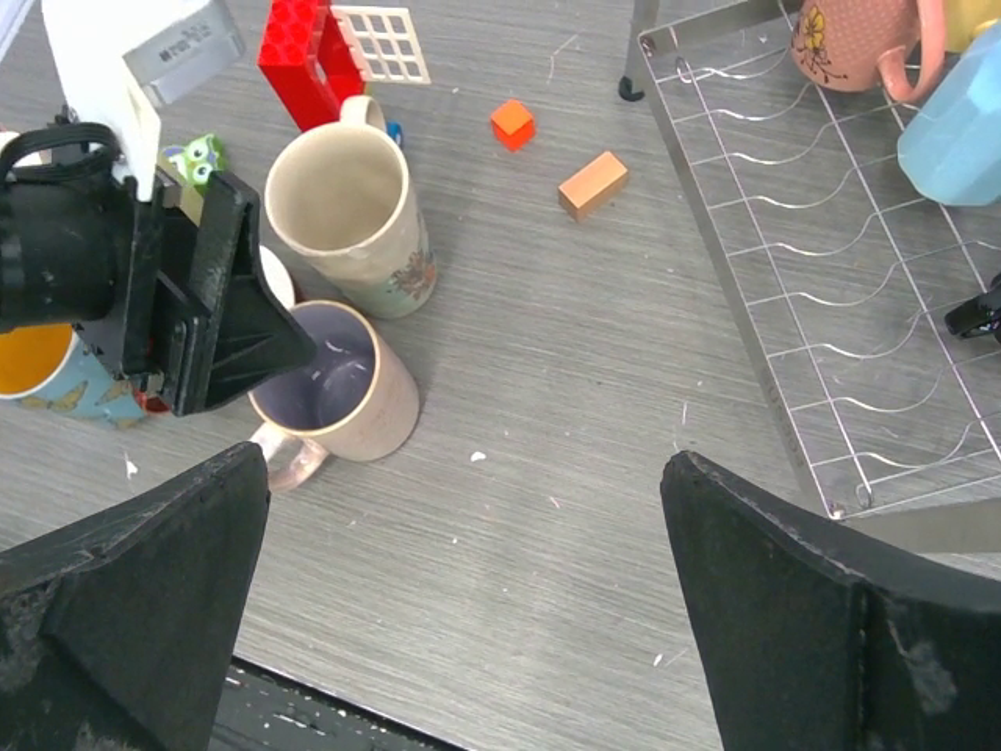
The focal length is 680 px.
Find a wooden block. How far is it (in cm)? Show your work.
Pixel: (593, 186)
Endpoints: (564, 207), (621, 164)
Span in the image = sqrt((621 - 564)^2 + (207 - 164)^2) = 71 px
Physical span ≈ 5.5 cm
Distance = focal length * physical span / span in the image = 680 * 5.5 / 71 = 52.7 cm
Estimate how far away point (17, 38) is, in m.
0.68
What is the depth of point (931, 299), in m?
0.49
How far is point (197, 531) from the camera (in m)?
0.11
